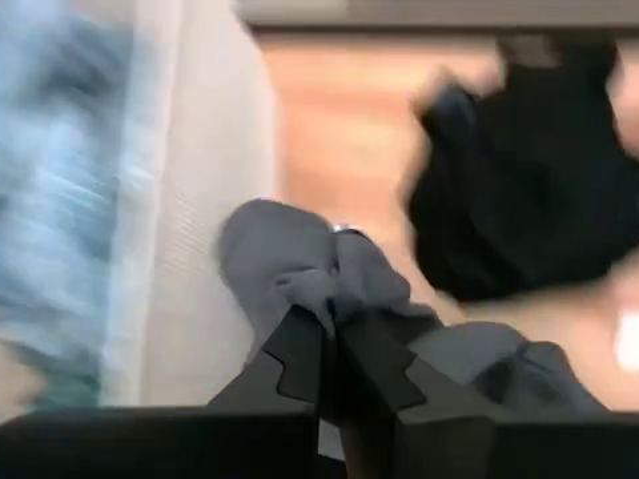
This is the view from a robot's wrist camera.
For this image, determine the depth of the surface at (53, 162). I'd say 9.0 in.
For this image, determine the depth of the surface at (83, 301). I'd say 9.1 in.
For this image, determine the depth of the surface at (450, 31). I'd say 16.1 in.
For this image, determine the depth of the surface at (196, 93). I'd say 9.7 in.
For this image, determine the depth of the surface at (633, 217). I'd say 11.8 in.
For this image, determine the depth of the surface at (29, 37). I'd say 9.9 in.
